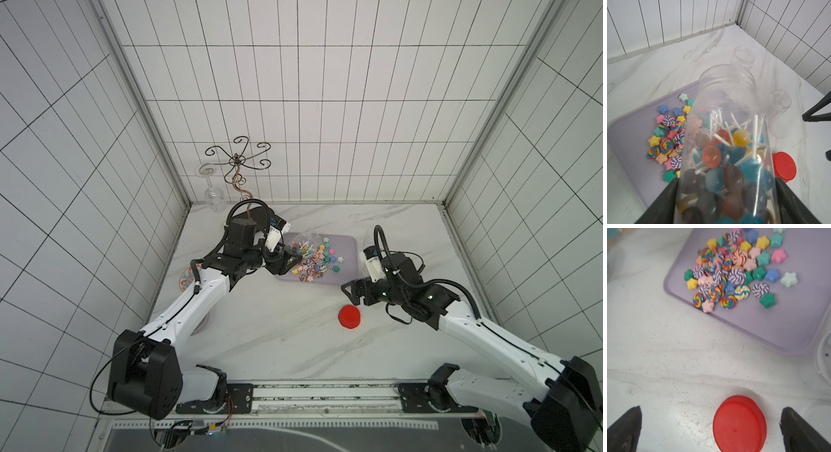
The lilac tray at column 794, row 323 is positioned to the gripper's right.
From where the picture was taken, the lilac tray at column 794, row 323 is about 235 mm away.
